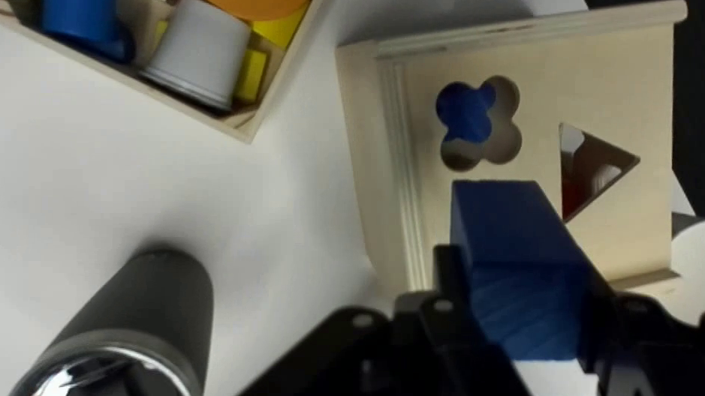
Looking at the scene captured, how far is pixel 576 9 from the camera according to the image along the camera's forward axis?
0.36 meters

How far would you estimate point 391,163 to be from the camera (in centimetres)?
24.3

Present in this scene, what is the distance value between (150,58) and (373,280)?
0.633 ft

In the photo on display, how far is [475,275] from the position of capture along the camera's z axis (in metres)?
0.14

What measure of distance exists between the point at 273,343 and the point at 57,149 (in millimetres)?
178

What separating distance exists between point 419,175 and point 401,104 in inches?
1.36

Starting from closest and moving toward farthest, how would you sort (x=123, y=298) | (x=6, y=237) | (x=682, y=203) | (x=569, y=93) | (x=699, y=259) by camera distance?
(x=569, y=93) < (x=123, y=298) < (x=699, y=259) < (x=6, y=237) < (x=682, y=203)

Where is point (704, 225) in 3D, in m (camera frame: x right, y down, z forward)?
(0.199, 0.015, 0.294)

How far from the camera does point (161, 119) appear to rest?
0.34 meters

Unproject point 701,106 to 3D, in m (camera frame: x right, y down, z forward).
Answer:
(0.854, -0.225, 1.285)

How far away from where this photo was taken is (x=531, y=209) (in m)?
0.17

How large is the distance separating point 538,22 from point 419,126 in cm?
6.6

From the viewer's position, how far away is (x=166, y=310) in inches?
10.74

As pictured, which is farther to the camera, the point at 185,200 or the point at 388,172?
the point at 185,200

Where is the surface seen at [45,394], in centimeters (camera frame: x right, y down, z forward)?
(-12.2, 7.9, 23.0)

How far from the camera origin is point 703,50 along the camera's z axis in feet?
4.11

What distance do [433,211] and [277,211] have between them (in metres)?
0.14

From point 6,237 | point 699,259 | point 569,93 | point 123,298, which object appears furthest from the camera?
point 6,237

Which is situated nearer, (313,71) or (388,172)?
(388,172)

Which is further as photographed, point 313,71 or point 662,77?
point 313,71

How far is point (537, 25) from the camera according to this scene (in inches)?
9.00

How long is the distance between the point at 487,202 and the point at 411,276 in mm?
95

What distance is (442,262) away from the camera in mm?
151
